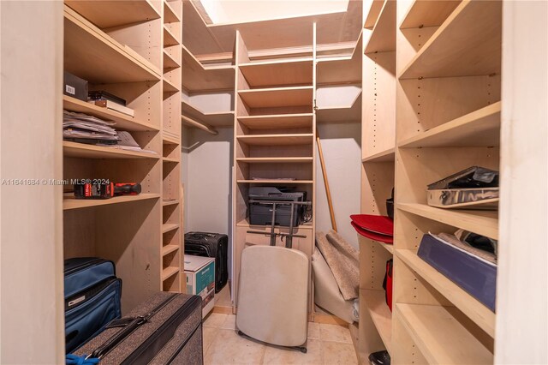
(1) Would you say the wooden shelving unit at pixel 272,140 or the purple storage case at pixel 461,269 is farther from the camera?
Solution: the wooden shelving unit
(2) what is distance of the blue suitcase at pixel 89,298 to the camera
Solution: about 41.8 inches
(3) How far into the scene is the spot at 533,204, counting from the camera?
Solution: about 22.5 inches
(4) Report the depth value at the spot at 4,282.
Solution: about 20.8 inches
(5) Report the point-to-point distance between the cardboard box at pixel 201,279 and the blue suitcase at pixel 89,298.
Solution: about 29.9 inches
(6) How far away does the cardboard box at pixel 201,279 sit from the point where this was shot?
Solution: about 68.6 inches
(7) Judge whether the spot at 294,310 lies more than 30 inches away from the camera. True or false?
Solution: true
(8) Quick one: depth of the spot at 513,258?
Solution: about 22.8 inches
